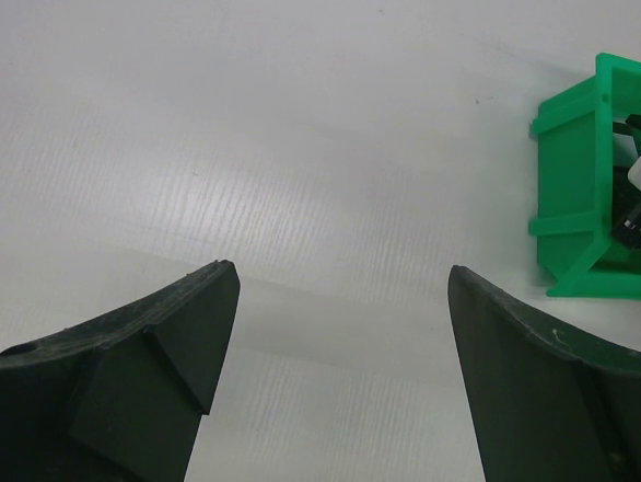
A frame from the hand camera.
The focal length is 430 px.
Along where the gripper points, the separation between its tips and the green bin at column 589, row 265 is 93mm.
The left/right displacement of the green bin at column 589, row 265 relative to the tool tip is 175mm right.
